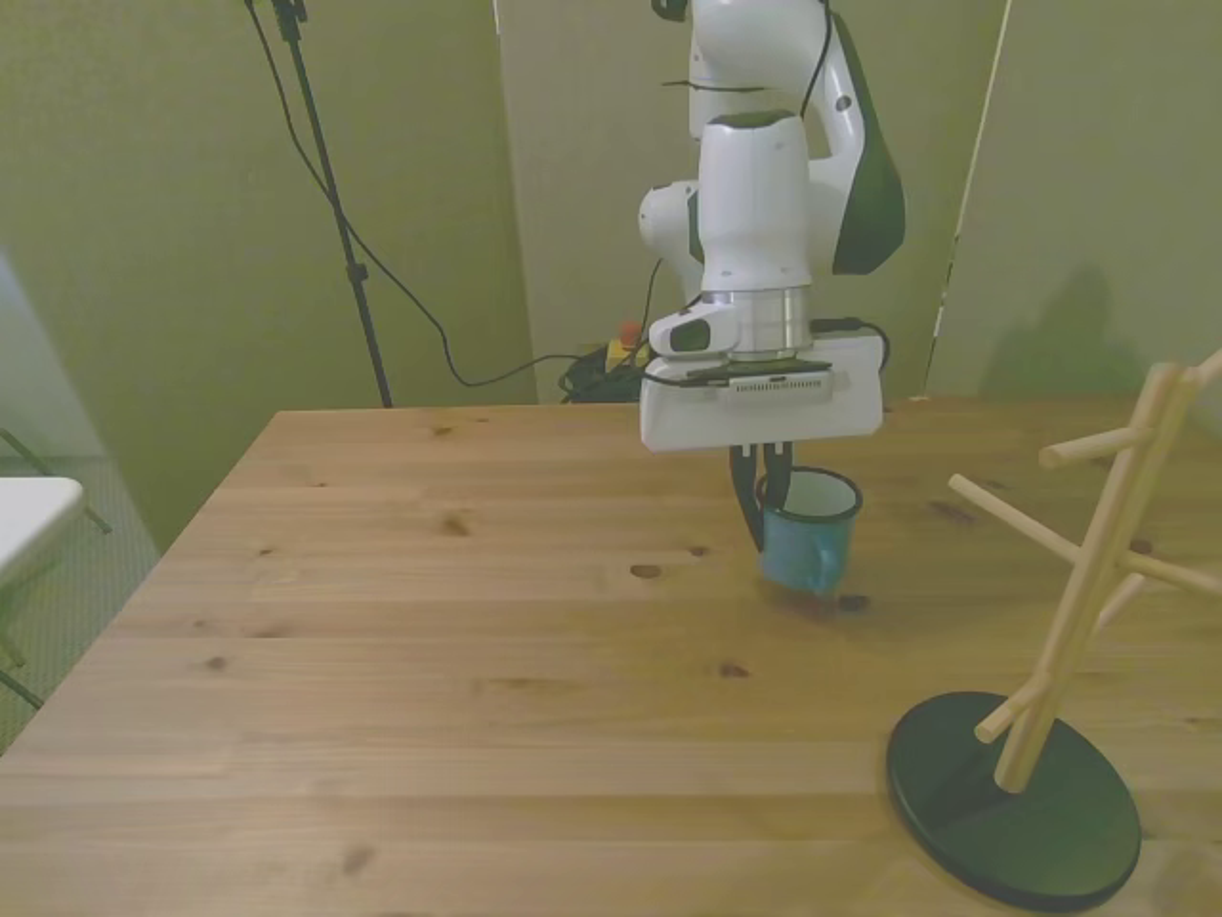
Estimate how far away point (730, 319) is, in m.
0.569
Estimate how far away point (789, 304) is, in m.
0.565
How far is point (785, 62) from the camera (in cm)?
69.2
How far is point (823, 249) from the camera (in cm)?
62.8
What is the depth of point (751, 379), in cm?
60.5
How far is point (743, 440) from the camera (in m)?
0.616
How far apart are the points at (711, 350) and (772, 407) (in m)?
0.074
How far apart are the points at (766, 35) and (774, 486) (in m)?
0.409
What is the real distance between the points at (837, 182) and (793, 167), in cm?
8.9
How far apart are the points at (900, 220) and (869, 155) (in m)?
0.061
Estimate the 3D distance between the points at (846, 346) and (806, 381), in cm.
4.1
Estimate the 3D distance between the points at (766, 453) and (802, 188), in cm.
20.8
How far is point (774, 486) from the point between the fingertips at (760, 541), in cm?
5.5
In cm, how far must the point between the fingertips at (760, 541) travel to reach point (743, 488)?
5.7
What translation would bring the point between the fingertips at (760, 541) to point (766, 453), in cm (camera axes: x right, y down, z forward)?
-0.2, -7.7, -3.2
